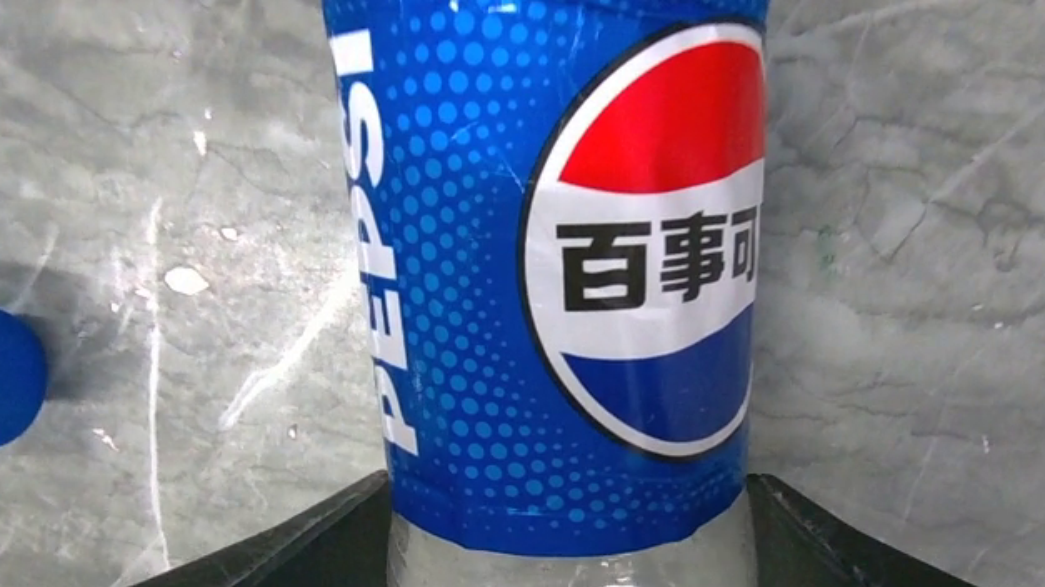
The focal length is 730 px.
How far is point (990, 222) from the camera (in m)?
0.129
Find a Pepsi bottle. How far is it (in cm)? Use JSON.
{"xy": [555, 117], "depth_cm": 7.7}
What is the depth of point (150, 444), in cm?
16.4
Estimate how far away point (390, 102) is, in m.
0.080
